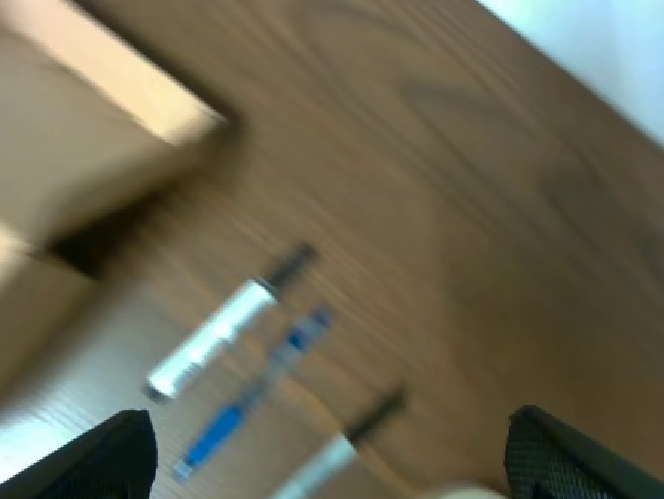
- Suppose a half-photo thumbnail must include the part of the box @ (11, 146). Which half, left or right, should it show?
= left
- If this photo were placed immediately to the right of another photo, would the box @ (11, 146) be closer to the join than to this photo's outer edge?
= yes
